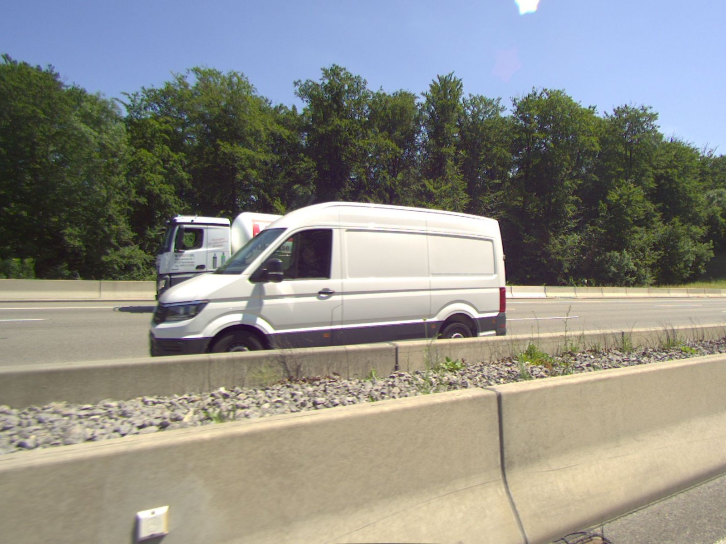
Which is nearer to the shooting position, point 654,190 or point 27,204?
point 27,204

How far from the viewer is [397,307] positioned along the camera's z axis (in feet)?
23.3

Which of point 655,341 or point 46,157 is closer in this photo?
point 655,341

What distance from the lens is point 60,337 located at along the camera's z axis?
29.4 ft

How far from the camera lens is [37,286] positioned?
19.1m

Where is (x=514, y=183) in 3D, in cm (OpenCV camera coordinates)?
(2438, -1365, 7013)

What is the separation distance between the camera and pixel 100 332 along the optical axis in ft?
32.0

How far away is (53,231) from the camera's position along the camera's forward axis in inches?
1755

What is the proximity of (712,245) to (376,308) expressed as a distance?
84.5m

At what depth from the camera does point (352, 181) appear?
54300 millimetres

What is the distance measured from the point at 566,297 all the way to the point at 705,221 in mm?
82100

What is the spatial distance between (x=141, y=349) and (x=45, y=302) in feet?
36.0

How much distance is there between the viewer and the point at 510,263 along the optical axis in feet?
27.1

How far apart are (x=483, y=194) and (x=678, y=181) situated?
30.4 metres

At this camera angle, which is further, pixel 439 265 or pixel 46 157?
pixel 46 157

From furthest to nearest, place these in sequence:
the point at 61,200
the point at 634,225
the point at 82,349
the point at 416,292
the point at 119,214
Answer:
the point at 634,225, the point at 61,200, the point at 119,214, the point at 82,349, the point at 416,292

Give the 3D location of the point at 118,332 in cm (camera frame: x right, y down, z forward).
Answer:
(-526, 125, 1001)

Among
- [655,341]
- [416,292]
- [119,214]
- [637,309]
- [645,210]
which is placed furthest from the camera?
[645,210]

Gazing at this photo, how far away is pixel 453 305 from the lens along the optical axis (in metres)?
7.57

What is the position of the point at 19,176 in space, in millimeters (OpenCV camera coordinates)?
(-30959, -8352, 42632)

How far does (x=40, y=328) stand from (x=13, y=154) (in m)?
40.6

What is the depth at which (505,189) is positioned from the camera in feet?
241

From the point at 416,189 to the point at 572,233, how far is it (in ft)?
77.5
